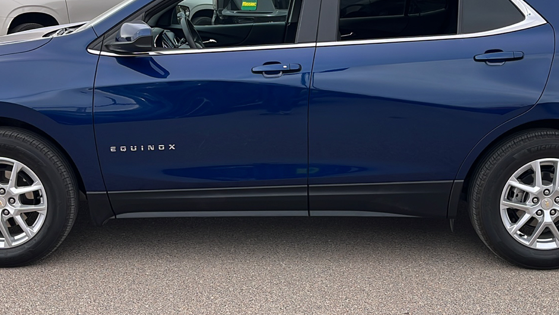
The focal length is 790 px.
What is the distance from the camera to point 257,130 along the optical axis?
424cm

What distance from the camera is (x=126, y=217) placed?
14.6ft

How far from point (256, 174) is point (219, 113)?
39 cm

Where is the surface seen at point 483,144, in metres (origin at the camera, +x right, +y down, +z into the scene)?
(1.10, -0.07, 4.27)

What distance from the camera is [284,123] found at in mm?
4215

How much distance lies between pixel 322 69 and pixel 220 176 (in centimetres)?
80

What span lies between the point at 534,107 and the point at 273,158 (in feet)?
4.65

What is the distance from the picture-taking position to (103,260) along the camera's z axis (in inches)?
182

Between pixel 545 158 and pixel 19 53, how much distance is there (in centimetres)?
292

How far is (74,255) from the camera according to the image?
4678 millimetres

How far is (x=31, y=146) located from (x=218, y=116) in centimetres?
102

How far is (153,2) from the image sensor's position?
4352 millimetres

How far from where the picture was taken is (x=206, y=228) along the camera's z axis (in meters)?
5.17

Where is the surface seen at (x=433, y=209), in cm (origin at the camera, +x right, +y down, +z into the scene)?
(85, 29, 441)

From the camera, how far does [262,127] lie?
167 inches

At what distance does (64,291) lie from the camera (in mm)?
4178

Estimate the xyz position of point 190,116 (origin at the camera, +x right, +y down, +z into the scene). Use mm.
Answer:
(-477, -221, 4235)

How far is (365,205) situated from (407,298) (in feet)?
1.86
